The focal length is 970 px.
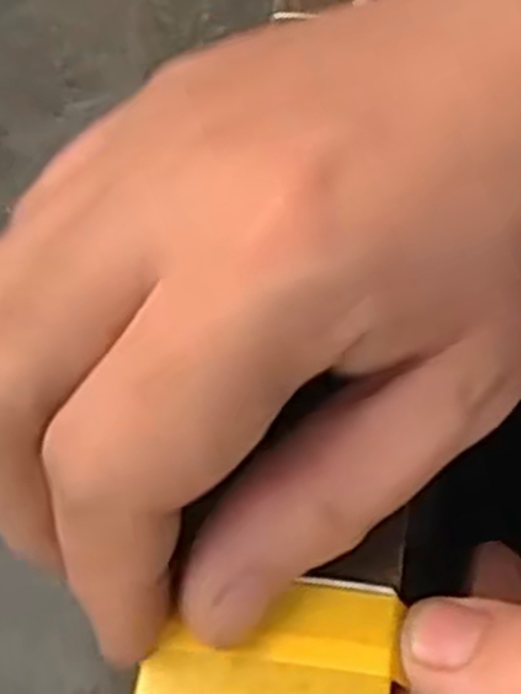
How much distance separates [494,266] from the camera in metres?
0.158

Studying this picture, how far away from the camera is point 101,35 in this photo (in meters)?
0.323

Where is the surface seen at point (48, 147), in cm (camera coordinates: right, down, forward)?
(-6.4, -6.1, 29.8)

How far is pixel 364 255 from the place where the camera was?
146mm

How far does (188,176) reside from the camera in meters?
0.158

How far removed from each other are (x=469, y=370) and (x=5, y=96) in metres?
0.201

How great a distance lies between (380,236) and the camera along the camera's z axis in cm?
14.6

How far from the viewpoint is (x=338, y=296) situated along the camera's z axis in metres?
0.146

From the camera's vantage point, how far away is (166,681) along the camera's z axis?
18.1cm

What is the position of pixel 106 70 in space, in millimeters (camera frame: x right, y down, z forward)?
(-49, -89, 313)

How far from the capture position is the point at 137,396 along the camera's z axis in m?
0.148

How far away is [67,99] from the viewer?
30.7 cm

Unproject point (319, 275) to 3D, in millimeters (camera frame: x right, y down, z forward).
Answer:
(9, -11, 145)
